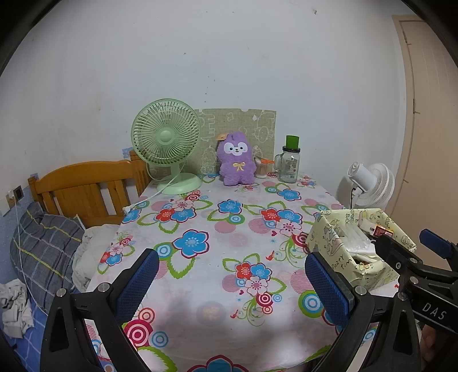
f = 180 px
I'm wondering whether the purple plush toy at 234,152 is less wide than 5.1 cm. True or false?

false

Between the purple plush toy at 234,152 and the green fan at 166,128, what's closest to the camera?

The green fan is in front.

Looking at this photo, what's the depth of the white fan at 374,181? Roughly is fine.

That's 68 cm.

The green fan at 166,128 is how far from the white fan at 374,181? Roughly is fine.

Close to 96 cm.

